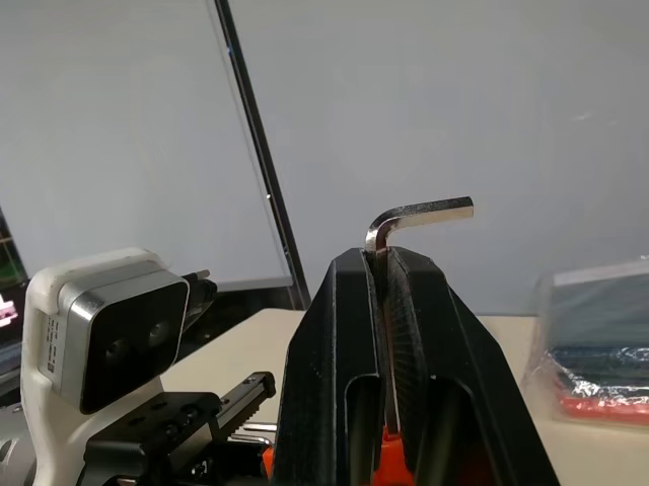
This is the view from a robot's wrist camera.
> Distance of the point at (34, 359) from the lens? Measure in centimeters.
~12 cm
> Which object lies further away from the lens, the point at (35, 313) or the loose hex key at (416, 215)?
the point at (35, 313)
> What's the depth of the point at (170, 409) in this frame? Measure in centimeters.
~14 cm
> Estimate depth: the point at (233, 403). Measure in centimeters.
~16 cm
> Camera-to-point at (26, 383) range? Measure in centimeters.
~12 cm
